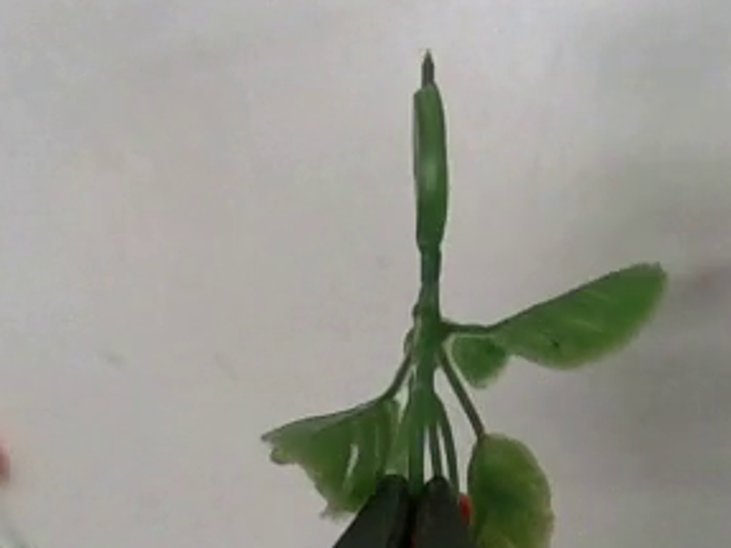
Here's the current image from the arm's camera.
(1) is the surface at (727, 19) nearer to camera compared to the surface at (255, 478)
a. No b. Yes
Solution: b
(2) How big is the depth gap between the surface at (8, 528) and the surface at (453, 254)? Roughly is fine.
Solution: 3 in
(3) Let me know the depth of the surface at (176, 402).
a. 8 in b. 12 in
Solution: b
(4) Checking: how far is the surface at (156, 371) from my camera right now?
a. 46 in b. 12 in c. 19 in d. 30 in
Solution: b
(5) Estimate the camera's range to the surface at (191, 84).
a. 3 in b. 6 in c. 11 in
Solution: c
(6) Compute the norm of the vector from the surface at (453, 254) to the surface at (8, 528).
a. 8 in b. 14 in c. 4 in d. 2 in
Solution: a
